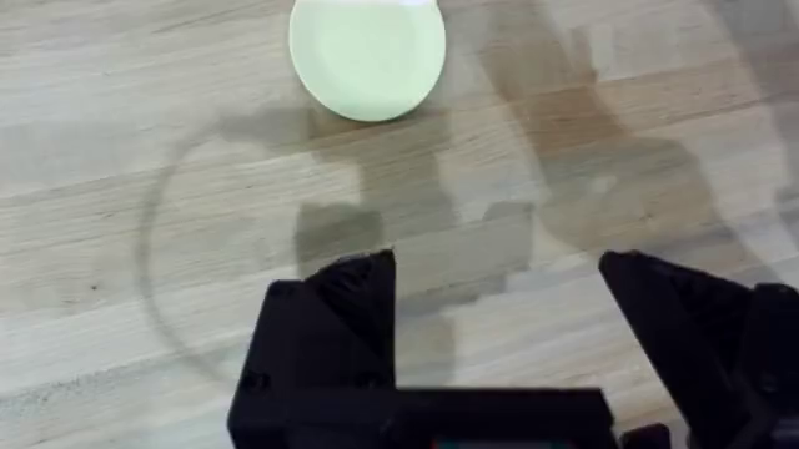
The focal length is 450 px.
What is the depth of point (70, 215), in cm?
32.5
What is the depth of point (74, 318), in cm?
33.6
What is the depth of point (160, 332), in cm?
34.7
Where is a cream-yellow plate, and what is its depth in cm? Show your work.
Position in the image: (366, 56)
Edge pixels: (291, 61), (443, 61)
Apparent span = 443 - 291 = 152 px
Physical span ≈ 11.2 cm
Distance from the camera = focal length * physical span / apparent span = 450 * 11.2 / 152 = 33.2 cm
